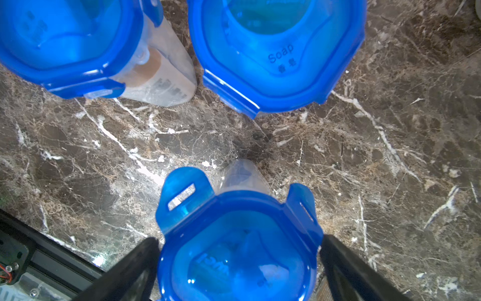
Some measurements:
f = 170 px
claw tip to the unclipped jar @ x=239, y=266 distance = 11 millimetres
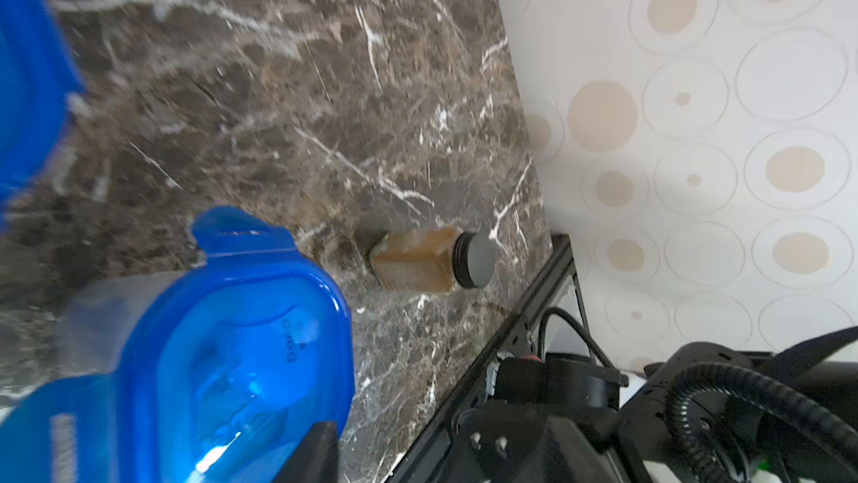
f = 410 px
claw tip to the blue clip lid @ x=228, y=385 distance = 78 millimetres
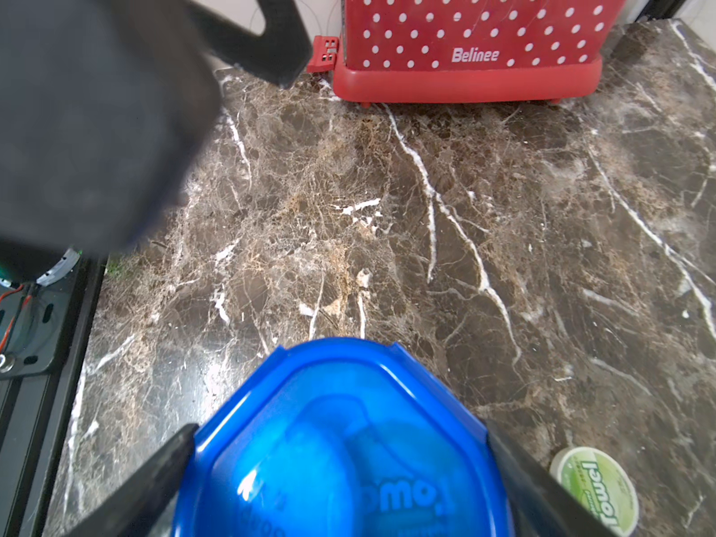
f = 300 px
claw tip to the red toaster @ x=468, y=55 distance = 332 millimetres
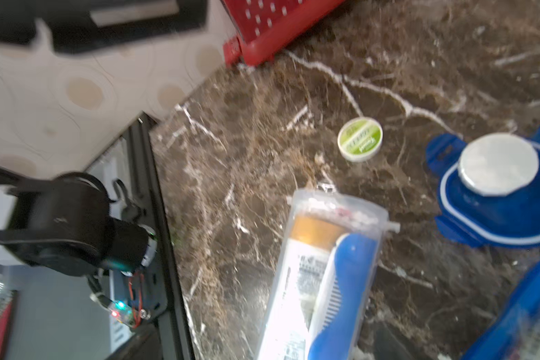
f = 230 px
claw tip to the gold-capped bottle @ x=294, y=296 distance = 72 millimetres
